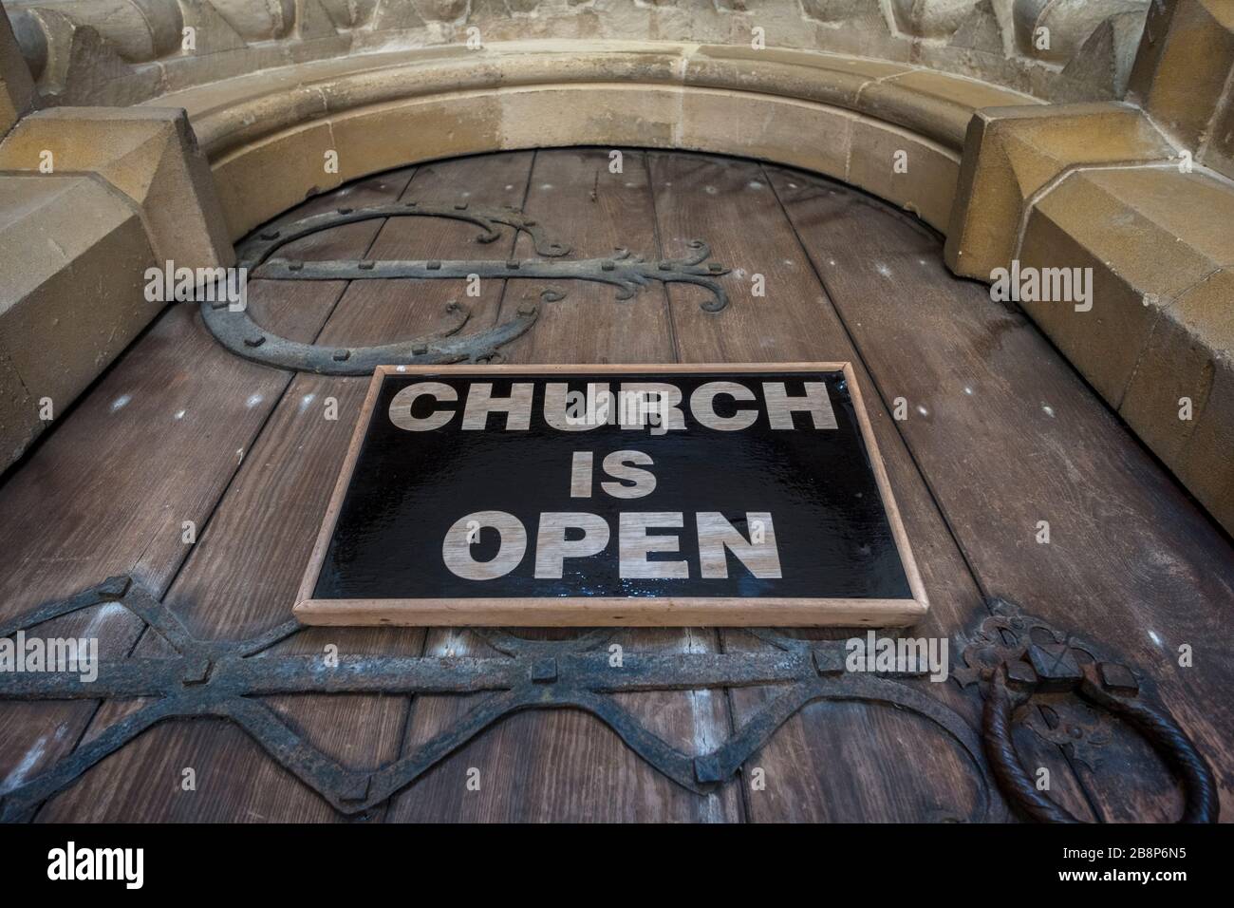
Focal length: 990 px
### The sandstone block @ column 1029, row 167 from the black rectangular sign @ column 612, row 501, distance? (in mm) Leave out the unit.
758

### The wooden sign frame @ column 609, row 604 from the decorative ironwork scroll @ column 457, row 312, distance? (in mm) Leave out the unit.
607

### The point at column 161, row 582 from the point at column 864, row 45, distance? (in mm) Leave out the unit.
1511

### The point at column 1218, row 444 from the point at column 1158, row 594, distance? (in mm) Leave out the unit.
166

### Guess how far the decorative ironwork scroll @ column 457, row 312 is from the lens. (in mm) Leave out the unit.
1334

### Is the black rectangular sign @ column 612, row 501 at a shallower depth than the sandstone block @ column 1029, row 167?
yes

